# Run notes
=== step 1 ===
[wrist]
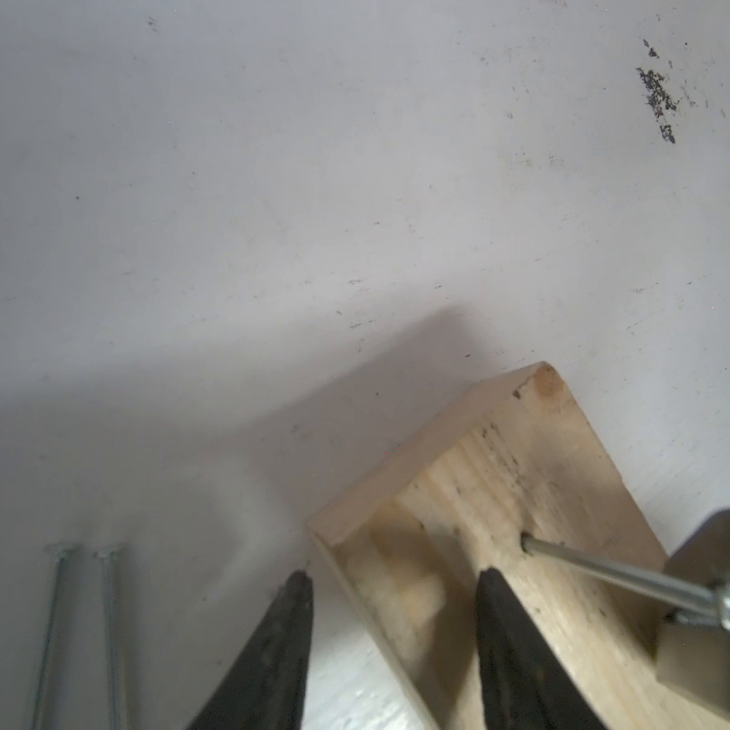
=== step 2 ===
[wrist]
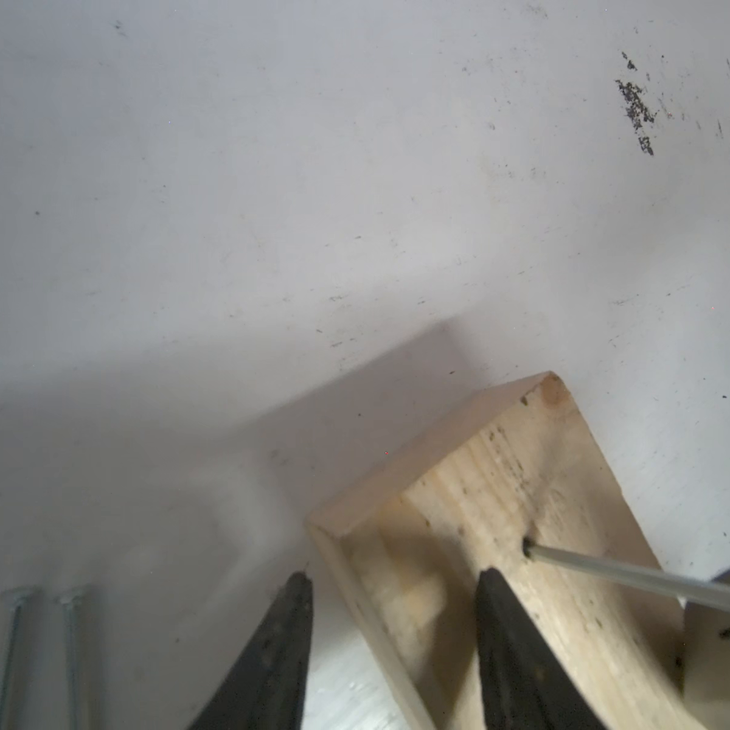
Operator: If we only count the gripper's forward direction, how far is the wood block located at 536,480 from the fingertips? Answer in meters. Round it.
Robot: 0.02
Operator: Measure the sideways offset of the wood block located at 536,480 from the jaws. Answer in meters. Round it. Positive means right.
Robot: 0.04
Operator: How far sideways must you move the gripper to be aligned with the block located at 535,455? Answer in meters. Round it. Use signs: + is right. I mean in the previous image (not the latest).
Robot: 0.04
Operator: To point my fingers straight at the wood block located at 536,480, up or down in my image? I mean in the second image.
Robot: up
